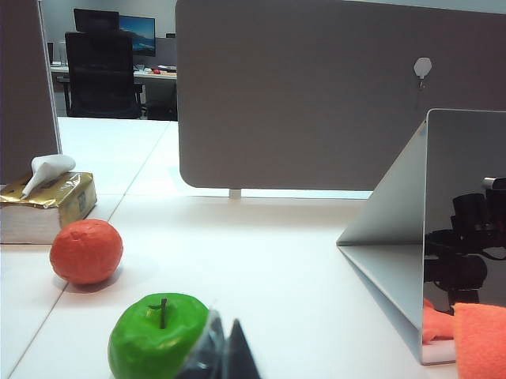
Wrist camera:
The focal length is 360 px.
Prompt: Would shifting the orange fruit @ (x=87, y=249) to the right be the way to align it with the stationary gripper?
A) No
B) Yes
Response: B

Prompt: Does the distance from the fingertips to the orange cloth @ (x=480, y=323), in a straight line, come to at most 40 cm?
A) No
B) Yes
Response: B

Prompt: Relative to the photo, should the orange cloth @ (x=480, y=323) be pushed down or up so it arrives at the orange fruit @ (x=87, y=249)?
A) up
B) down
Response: A

